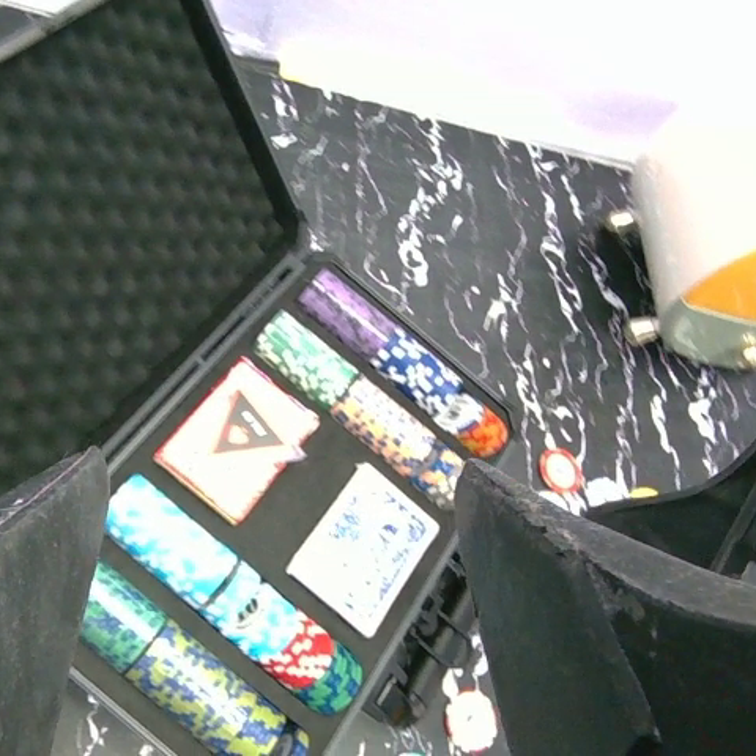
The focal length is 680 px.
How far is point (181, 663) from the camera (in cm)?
36.7
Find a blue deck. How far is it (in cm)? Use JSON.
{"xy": [363, 548], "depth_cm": 43.0}
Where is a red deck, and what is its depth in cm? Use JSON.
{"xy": [237, 438], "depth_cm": 42.3}
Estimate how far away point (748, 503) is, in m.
0.260
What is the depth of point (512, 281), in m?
0.633
